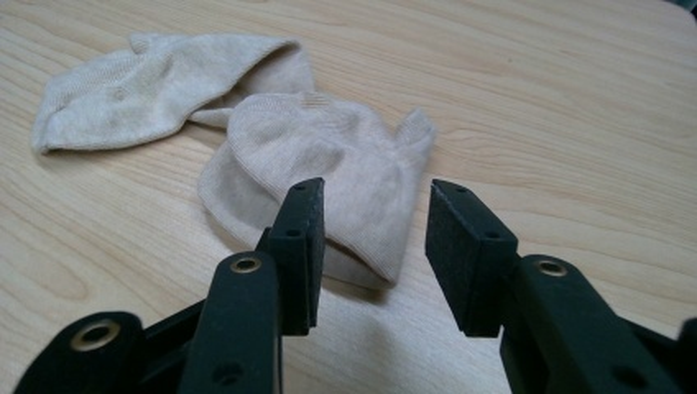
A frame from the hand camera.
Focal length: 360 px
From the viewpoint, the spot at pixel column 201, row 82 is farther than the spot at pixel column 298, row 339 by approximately 0.055 m.
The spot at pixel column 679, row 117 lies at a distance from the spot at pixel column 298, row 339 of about 0.279 m.
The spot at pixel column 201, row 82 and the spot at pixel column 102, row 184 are 0.066 m apart.
